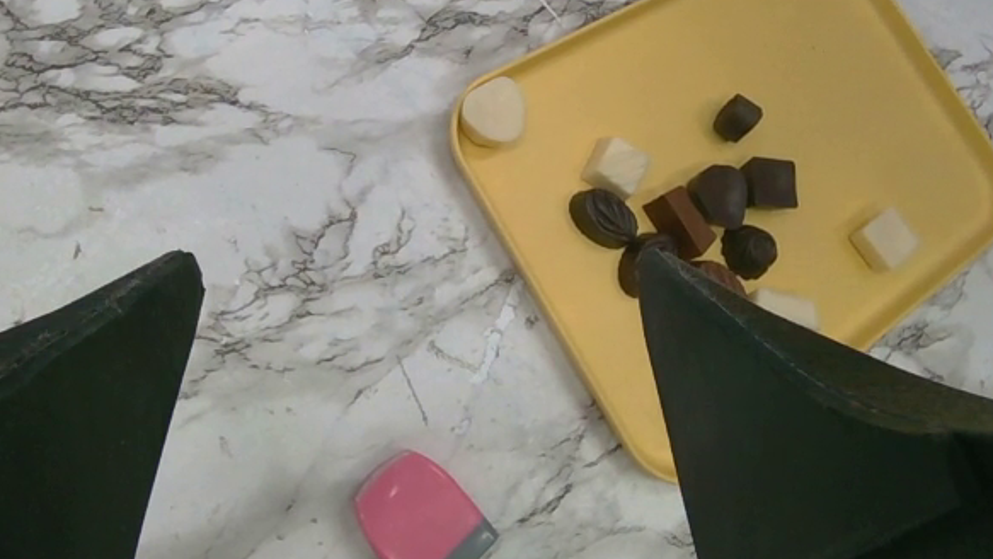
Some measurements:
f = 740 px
the yellow tray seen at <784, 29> horizontal side vs hand: right
gripper approach offset of the chocolate seen at <603, 217> (m): 0.135
the yellow tray forward separation from the gripper tips along the gripper's axis (m): 0.267
end effector lateral offset to the chocolate seen at <603, 217> (m; count right as positive): +0.082
